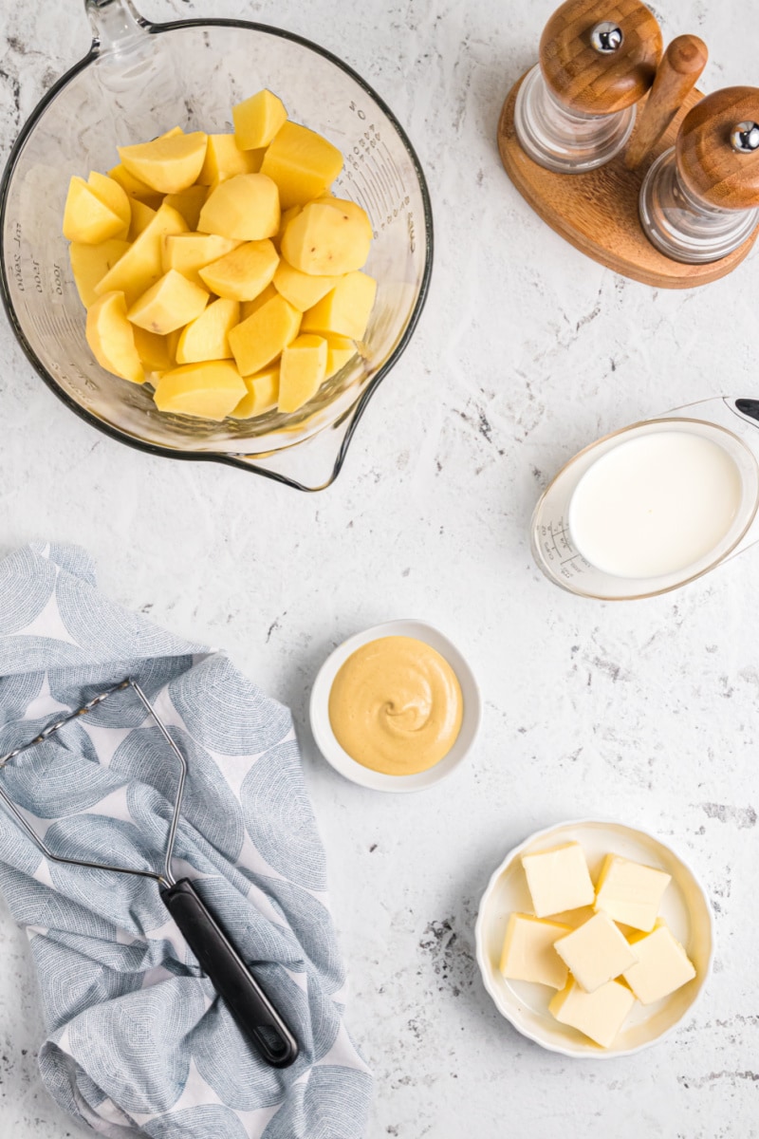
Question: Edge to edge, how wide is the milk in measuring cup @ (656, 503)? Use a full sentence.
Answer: For the milk in measuring cup @ (656, 503), the width is 3.6 inches.

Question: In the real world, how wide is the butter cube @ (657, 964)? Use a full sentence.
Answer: The butter cube @ (657, 964) is roughly 1.2 inches across.

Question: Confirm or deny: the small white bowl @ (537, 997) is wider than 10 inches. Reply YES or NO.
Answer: NO

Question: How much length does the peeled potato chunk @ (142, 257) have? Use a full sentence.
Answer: A ruler laid along the peeled potato chunk @ (142, 257) would read about 1.9 inches.

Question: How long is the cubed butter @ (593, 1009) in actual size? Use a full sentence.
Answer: The true length of the cubed butter @ (593, 1009), not its pixel size, is 1.6 inches.

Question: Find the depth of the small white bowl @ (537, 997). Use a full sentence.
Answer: The estimated depth of the small white bowl @ (537, 997) from the camera is 25.4 inches.

